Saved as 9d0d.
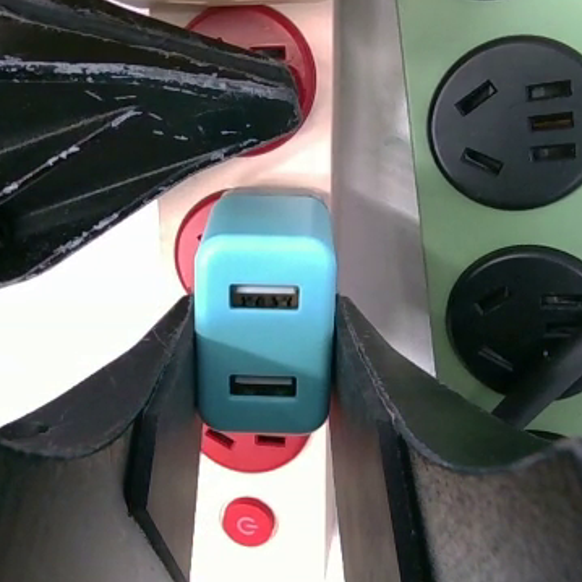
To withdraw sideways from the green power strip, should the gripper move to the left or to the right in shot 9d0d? Left.
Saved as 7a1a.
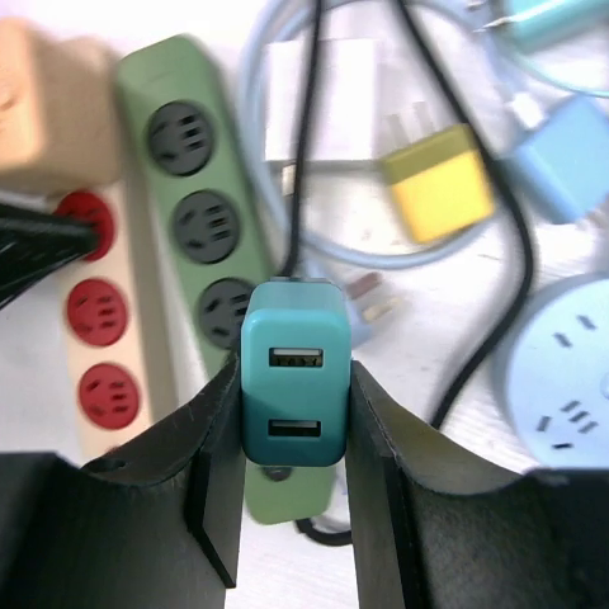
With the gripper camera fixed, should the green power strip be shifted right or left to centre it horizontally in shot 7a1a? Right.
